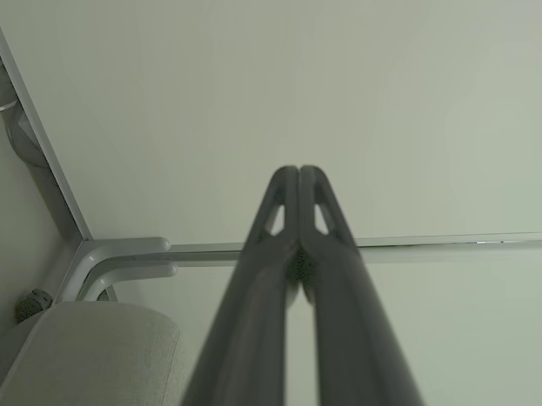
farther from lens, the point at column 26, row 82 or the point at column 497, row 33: the point at column 26, row 82
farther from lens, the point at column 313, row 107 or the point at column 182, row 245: the point at column 182, row 245
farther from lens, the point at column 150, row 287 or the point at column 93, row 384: the point at column 150, row 287
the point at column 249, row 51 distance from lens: 0.66 m
